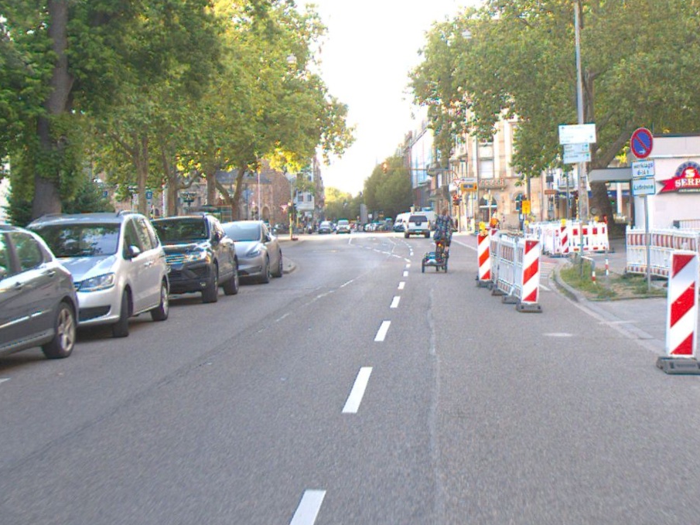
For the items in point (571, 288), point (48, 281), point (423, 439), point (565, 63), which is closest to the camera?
point (423, 439)

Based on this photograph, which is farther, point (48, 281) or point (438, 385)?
point (48, 281)

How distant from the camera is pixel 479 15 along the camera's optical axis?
68019 mm

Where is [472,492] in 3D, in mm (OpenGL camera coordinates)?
(679, -1212, -6900)

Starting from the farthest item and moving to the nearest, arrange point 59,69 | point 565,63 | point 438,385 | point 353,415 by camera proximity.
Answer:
point 565,63 → point 59,69 → point 438,385 → point 353,415

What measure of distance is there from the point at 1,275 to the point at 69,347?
6.84 feet

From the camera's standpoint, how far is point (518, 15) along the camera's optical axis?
64914 millimetres

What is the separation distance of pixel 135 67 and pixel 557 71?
2801cm

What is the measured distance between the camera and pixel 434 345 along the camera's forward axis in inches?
594

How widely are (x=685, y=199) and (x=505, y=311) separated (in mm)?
31871

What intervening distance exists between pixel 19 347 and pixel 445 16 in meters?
59.2

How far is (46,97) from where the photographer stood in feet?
101

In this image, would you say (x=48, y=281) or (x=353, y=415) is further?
(x=48, y=281)

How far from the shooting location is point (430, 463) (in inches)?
309

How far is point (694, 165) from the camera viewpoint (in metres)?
50.1

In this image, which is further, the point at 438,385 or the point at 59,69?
the point at 59,69

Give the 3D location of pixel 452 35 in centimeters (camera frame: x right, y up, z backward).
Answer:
(539, 1128, -6476)

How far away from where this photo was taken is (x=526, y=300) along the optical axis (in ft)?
70.4

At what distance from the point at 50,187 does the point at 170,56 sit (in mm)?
5225

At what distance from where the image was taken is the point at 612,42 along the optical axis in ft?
187

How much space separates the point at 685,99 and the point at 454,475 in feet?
167

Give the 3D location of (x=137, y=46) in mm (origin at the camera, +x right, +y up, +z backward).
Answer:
(-5711, 5549, -34100)

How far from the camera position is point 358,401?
10.4m
